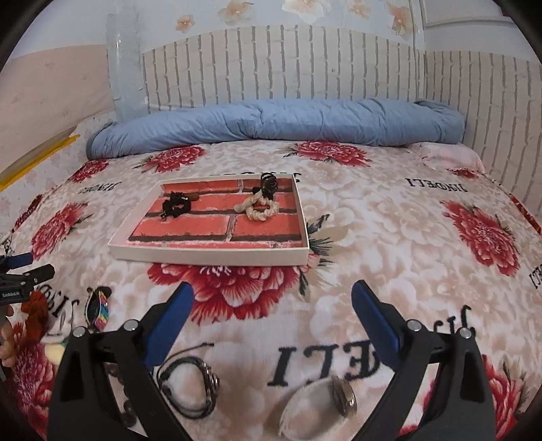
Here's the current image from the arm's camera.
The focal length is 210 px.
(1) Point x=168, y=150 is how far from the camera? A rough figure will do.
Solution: About 80 centimeters.
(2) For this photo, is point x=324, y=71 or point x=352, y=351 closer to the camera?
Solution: Point x=352, y=351.
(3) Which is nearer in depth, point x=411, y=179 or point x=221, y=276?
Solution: Point x=221, y=276.
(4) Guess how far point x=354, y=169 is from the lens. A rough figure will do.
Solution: About 55 centimeters.
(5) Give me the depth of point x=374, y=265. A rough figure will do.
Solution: About 28 centimeters.
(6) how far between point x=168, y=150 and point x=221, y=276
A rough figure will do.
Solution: About 76 centimeters.
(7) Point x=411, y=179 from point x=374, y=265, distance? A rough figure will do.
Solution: About 40 centimeters.
